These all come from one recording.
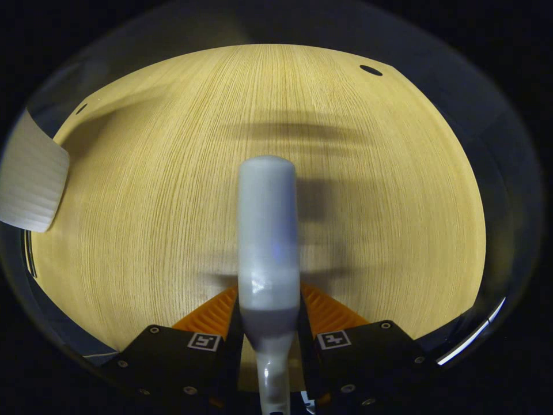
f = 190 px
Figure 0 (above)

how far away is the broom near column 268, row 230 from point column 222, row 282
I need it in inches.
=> 3.3 inches.
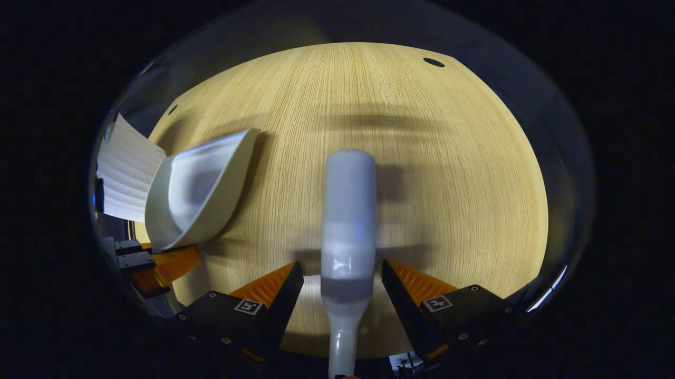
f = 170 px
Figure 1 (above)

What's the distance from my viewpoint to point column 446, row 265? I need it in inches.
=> 5.5 inches.
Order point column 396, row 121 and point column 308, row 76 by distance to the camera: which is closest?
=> Point column 396, row 121.
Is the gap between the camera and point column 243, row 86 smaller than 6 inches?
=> No.
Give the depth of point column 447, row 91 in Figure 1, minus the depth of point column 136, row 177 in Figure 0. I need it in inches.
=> 1.2 inches.
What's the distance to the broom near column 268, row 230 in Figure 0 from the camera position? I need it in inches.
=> 4.2 inches.
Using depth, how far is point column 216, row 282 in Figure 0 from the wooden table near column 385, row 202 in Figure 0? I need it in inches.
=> 7.5 inches.
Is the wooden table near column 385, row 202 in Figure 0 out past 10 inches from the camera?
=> No.
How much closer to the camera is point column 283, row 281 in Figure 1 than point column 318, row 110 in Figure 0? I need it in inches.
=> 3.9 inches.
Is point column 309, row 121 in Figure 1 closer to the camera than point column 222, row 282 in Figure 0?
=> No.
